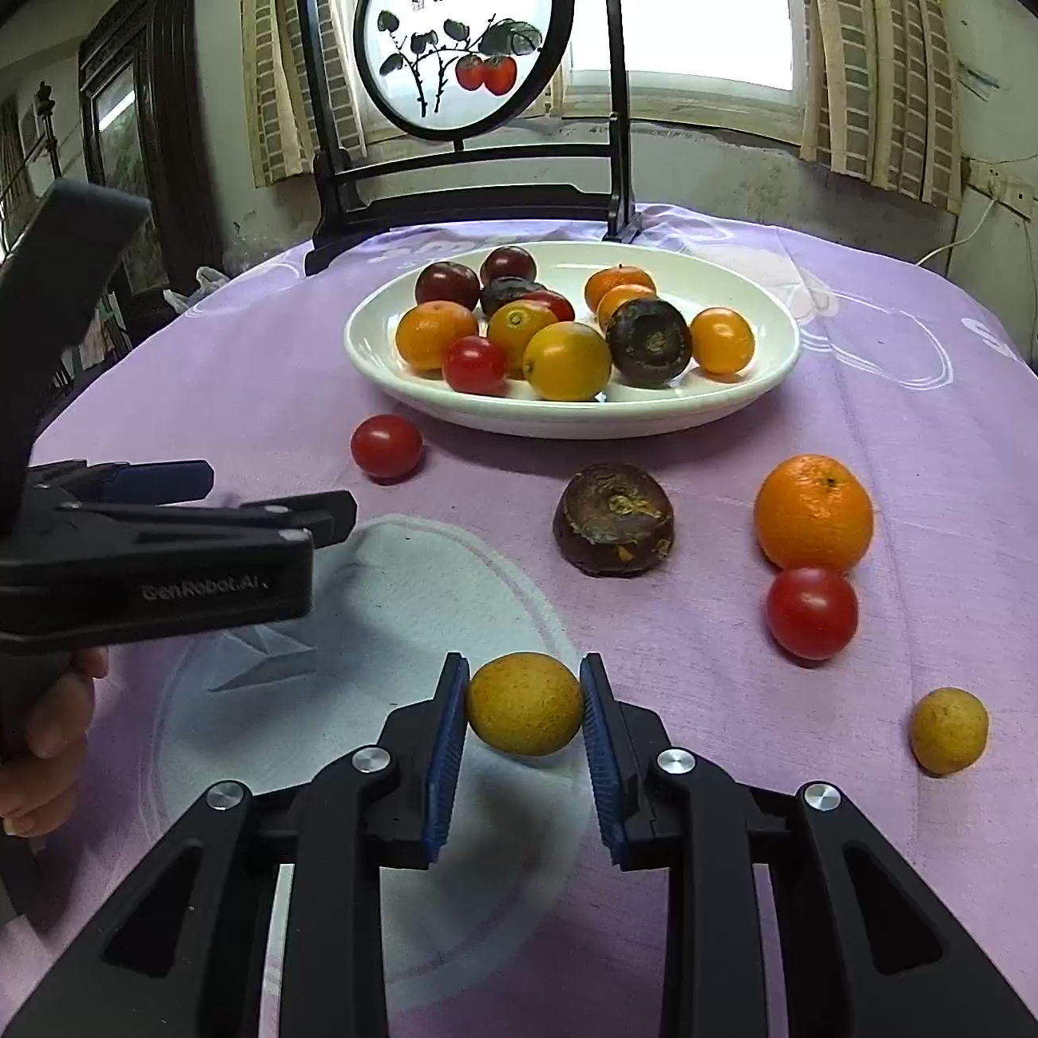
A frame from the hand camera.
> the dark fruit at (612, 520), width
0.04 metres
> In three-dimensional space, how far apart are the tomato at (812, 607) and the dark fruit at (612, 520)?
0.07 metres
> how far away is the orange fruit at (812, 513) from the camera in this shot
0.14 metres
